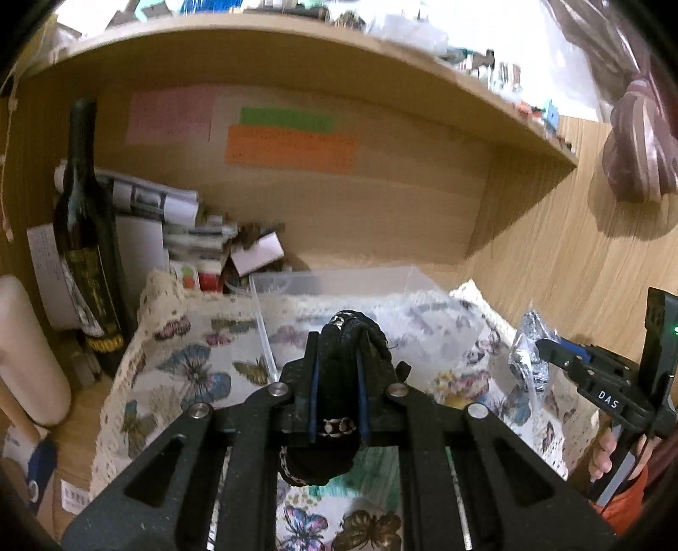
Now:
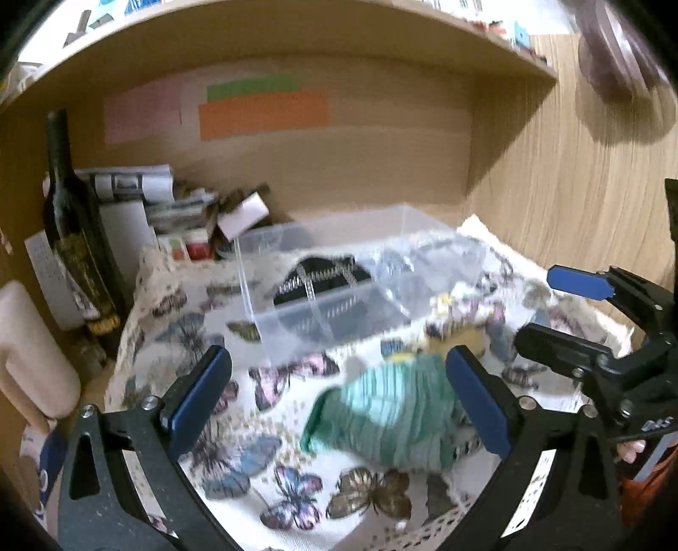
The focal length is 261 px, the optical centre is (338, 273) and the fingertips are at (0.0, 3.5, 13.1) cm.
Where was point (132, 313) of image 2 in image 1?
[136, 335]
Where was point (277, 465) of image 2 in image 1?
[286, 506]
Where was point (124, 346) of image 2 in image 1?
[124, 368]
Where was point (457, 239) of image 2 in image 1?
[452, 304]
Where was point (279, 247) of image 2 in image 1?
[288, 291]
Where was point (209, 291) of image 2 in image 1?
[214, 323]
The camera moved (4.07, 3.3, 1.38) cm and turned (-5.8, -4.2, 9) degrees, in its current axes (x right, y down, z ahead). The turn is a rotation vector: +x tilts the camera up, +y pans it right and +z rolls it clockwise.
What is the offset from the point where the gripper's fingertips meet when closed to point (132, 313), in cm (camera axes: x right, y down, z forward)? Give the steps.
In image 1: (136, 335)
Lens distortion: too large to triangulate
Depth by eye ≈ 22.7 cm
Right of the camera ≈ -23.6 cm
Down from the camera ≈ 4.6 cm
From the fingertips = (right, down, depth) − fingertips = (-23.6, 4.6, 22.7) − (0.0, 3.5, 13.1) = (-23.6, 1.1, 9.6) cm
Between the fingers? no
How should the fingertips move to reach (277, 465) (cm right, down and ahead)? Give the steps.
In image 1: (286, 506)
Lens distortion: too large to triangulate
Depth by eye ≈ 14.1 cm
Right of the camera ≈ -4.3 cm
Down from the camera ≈ 13.3 cm
From the fingertips = (right, down, depth) − fingertips = (-4.3, 13.3, 14.1) − (0.0, 3.5, 13.1) = (-4.3, 9.8, 1.0) cm
Between the fingers? no
